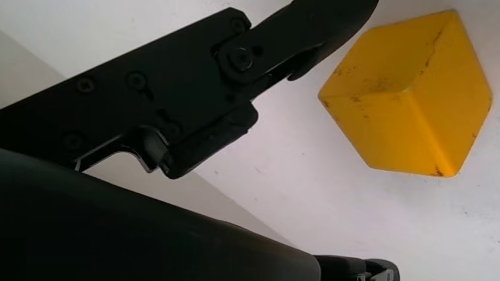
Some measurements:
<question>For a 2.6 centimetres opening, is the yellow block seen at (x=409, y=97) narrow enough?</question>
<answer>no</answer>
